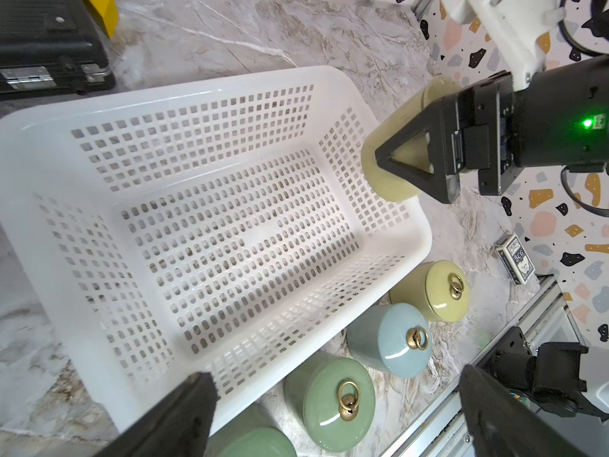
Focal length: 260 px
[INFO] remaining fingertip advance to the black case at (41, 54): 0.226 metres.
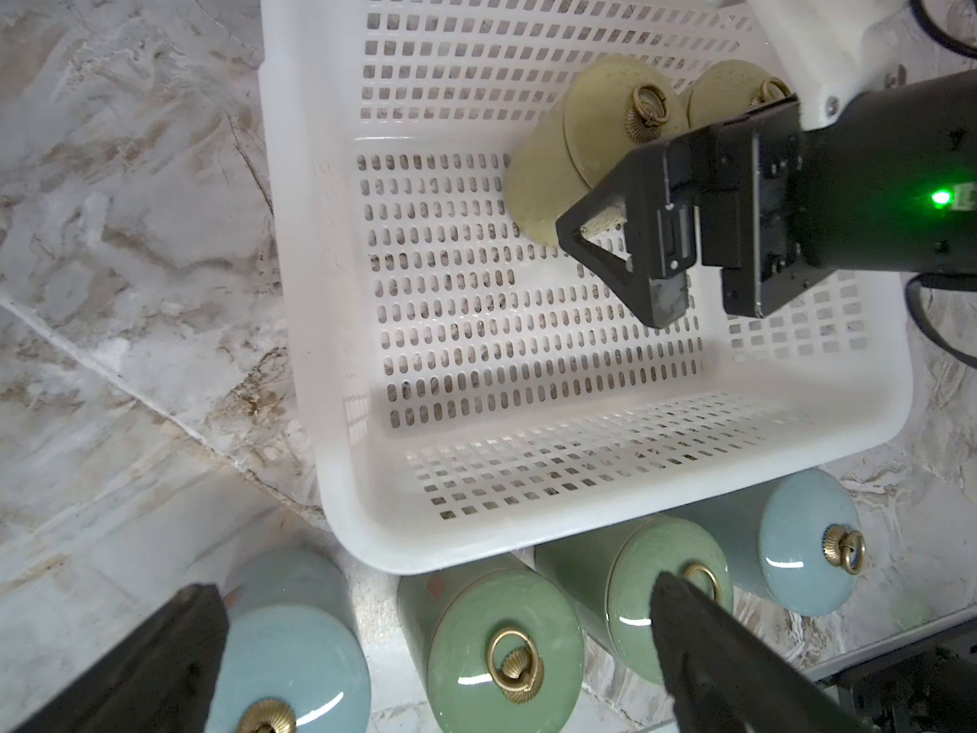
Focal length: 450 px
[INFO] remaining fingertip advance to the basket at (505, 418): 0.188 metres.
